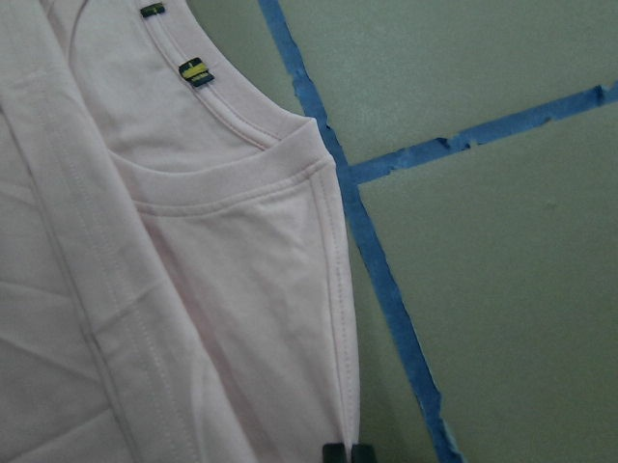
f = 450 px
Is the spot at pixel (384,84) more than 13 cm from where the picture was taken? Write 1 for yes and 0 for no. 1
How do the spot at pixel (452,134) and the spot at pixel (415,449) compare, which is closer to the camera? It's the spot at pixel (415,449).
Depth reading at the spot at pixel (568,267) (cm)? The spot at pixel (568,267) sits about 17.8 cm away.
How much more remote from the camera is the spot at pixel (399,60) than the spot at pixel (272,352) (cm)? Looks like 4.7 cm.
